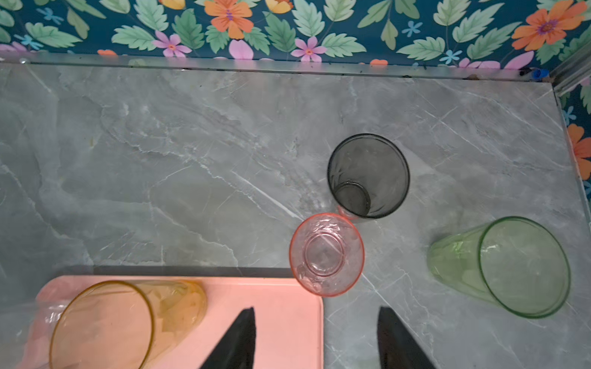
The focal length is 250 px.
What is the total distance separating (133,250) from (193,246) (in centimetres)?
8.7

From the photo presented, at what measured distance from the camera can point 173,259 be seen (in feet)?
1.234

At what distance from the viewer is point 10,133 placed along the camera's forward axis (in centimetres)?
43.9

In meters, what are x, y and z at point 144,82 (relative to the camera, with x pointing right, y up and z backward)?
(-0.264, 0.167, -0.455)

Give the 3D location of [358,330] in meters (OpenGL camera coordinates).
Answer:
(0.086, -0.183, -0.341)

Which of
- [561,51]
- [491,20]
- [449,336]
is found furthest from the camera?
[561,51]

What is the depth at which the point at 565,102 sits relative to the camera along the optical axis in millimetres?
456

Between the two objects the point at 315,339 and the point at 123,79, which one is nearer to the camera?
the point at 315,339

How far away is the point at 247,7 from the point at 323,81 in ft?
0.522

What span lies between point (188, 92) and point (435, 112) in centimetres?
42.7

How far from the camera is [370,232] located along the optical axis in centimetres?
37.4

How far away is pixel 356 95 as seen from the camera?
433mm

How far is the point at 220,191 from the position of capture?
0.400 meters

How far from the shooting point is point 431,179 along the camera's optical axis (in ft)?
1.280

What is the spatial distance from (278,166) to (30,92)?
1.471ft

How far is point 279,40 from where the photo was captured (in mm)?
429

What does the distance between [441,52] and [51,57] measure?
706 mm

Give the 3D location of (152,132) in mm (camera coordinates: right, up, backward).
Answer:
(-235, 81, -430)

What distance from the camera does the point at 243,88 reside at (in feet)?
1.460

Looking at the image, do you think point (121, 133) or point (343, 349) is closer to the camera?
point (343, 349)

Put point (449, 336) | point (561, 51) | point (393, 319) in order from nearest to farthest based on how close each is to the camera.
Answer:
point (393, 319), point (449, 336), point (561, 51)

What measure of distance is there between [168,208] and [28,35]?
0.381 metres
